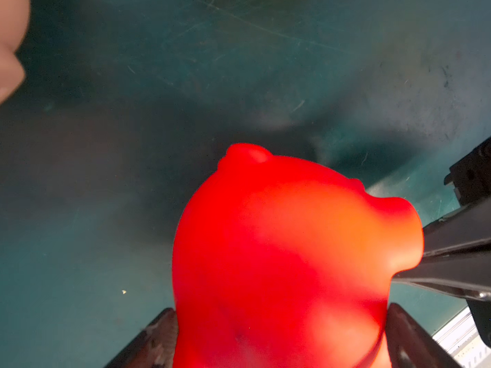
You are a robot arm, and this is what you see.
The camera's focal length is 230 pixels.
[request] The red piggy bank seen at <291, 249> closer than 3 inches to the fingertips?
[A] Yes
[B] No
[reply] A
